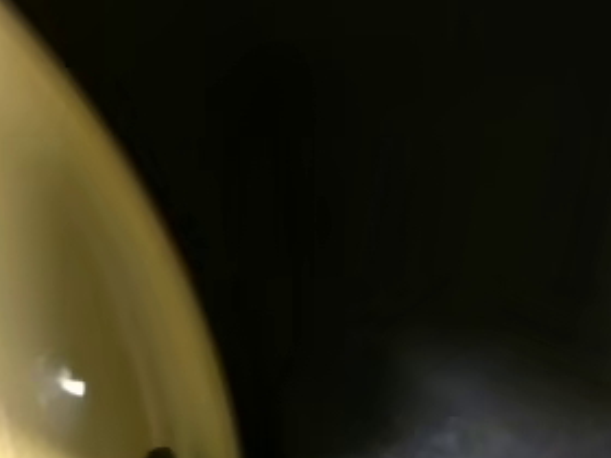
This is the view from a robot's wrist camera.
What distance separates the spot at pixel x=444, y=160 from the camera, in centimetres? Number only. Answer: 8.8
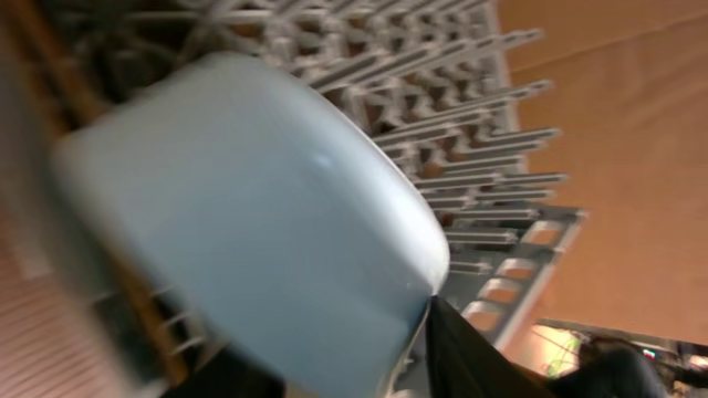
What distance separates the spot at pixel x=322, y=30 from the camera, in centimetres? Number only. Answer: 26.4
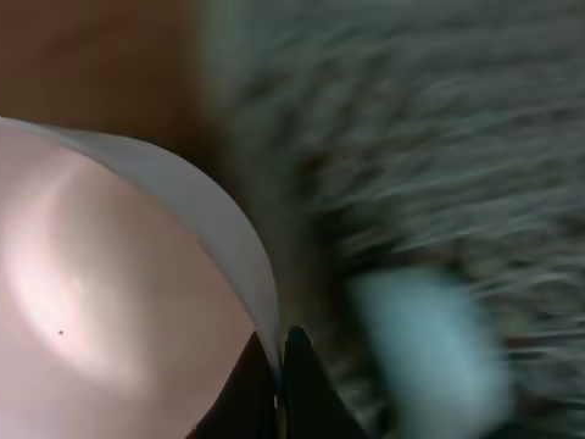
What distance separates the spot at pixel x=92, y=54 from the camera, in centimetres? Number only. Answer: 37.5
